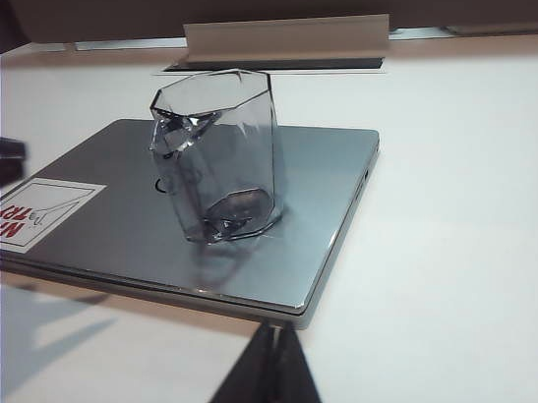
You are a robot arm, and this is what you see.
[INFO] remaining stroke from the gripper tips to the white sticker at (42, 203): 10 in
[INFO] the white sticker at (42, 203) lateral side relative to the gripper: left
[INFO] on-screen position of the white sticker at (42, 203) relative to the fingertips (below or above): above
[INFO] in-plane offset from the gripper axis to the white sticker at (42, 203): 9 in to the left / 6 in down
